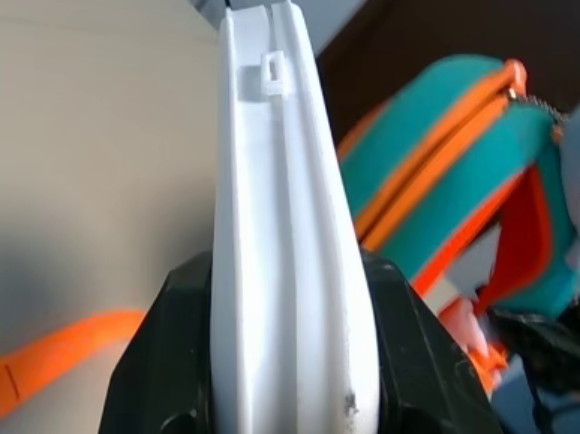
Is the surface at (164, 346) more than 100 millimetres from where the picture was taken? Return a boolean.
False

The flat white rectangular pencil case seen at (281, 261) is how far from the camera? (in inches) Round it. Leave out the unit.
4

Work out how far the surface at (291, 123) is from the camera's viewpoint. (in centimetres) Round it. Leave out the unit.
11

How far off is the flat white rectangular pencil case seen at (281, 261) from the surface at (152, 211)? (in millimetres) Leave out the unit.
350

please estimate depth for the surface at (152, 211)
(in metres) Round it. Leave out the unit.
0.43

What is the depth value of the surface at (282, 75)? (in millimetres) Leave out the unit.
124

